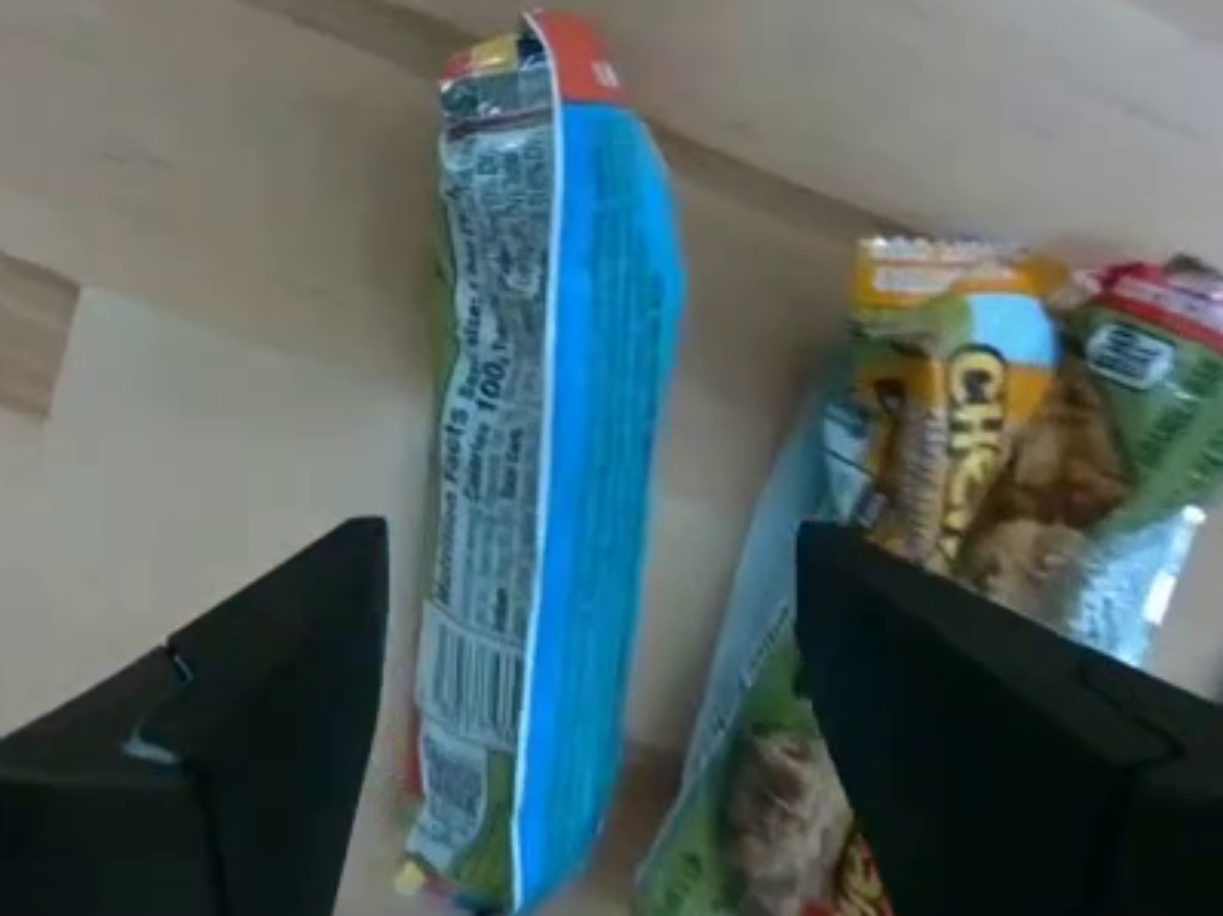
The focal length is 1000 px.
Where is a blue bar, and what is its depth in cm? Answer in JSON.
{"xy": [544, 442], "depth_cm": 11.7}
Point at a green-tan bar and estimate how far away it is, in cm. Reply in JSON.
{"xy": [954, 503], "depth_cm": 12.7}
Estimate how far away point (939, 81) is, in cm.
13.7
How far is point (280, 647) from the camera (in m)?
0.07
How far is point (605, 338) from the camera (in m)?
0.12
